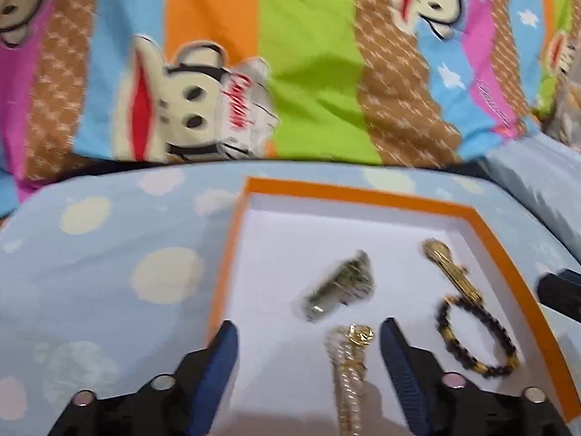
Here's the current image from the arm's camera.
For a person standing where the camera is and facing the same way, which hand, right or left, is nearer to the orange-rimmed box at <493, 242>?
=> right
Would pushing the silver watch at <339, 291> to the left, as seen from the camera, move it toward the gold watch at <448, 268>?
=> no
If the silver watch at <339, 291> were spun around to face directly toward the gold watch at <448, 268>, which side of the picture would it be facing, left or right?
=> right
